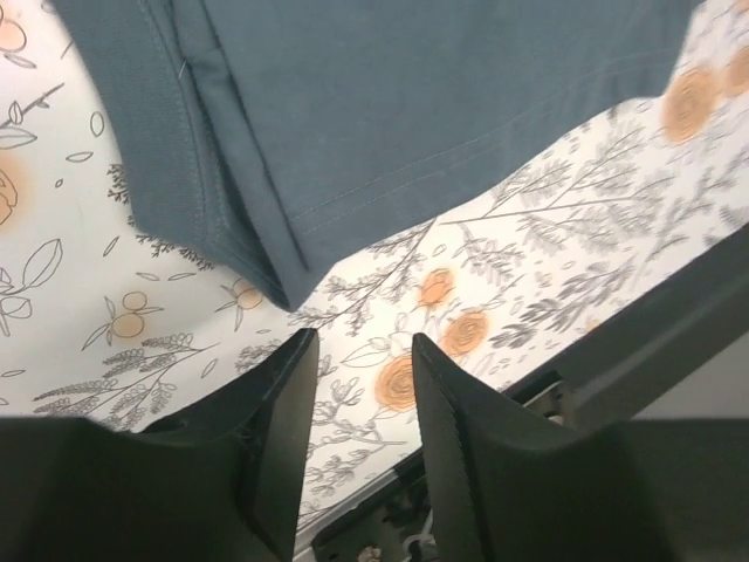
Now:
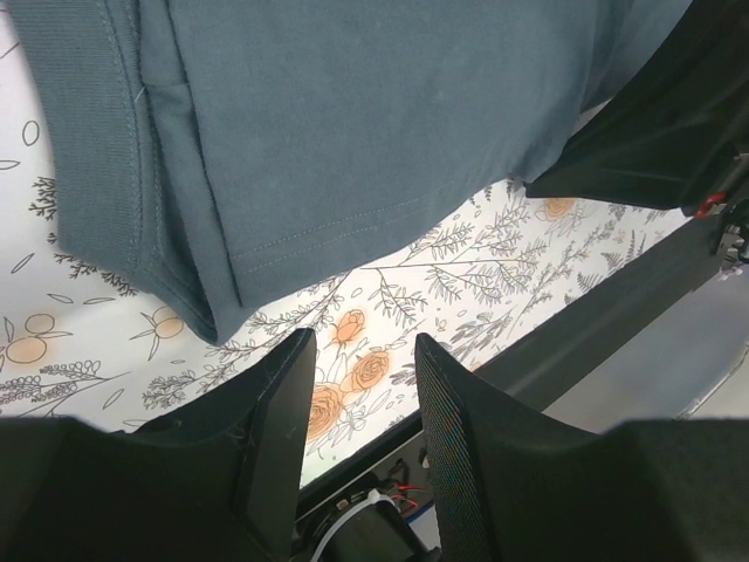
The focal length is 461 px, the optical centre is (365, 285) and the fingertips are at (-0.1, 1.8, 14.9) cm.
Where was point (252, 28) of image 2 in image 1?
out of view
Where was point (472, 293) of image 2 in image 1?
[578, 241]
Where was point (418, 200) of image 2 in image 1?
[488, 136]
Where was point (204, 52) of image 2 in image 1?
[232, 11]
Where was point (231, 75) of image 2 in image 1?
[262, 31]
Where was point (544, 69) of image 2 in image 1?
out of view
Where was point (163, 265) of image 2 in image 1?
[229, 235]
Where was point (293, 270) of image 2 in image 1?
[355, 227]
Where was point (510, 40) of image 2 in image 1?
out of view
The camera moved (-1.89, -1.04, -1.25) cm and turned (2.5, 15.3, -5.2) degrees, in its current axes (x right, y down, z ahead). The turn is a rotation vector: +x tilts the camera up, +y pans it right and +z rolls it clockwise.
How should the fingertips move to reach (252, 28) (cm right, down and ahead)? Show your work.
Same point in image 1: out of view, so can't triangulate
Depth by eye ≈ 14.6 cm
Right of the camera = (x - centre x) · depth / focal length = (252 - 365) · 14.6 / 461 = -3.6 cm
Down from the camera = (y - centre y) · depth / focal length = (28 - 285) · 14.6 / 461 = -8.1 cm
Offset = (right, down, depth) - fingertips = (-3.6, -8.1, 14.6) - (-0.1, 1.8, 14.9) = (-3.5, -9.9, -0.3) cm
Would the fingertips close on that exact spot? no
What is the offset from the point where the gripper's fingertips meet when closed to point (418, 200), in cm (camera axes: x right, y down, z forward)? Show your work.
Same point in image 1: (488, 136)
Lens distortion: small
Without the rotation = (488, 136) rotated by (-2.5, -15.3, 5.2) degrees = (373, 169)
Parallax in x = 373 - 418 = -45 px
Pixels from centre = 373 - 365 = 8 px
Depth = (focal length · move right - pixels from centre · move ahead) / parallax = (461 · (-1.89) - 8 · (-1.25)) / (-45) = (-871.29 - (-10)) / (-45) = -861.29 / (-45) = 19.1 cm
Right of the camera = (x - centre x) · depth / focal length = (418 - 365) · 19.1 / 461 = 2.2 cm
Down from the camera = (y - centre y) · depth / focal length = (200 - 285) · 19.1 / 461 = -3.5 cm
Offset = (right, down, depth) - fingertips = (2.2, -3.5, 19.1) - (-0.1, 1.8, 14.9) = (2.3, -5.3, 4.2) cm
Would the fingertips close on that exact spot? no
